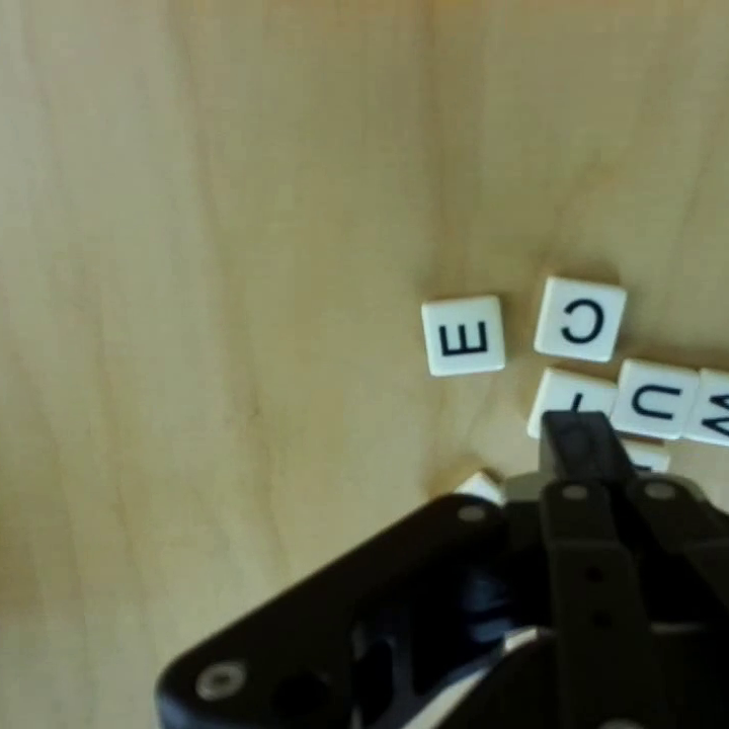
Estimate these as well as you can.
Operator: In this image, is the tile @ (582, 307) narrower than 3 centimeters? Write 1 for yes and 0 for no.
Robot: 1
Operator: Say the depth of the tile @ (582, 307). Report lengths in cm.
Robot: About 17.4 centimeters
